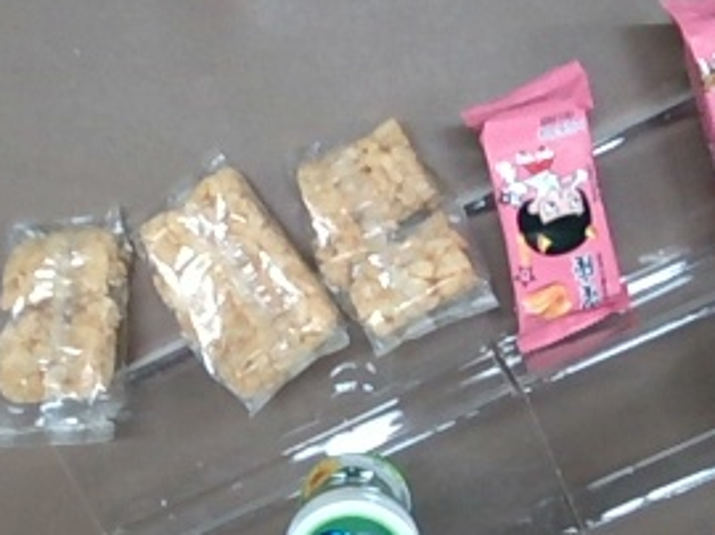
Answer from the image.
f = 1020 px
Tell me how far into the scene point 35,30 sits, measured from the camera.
54.3 cm

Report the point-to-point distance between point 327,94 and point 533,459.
22.2 cm

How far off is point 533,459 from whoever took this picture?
54.8 cm

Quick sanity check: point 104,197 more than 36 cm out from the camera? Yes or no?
Yes

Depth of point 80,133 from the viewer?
54.6 cm

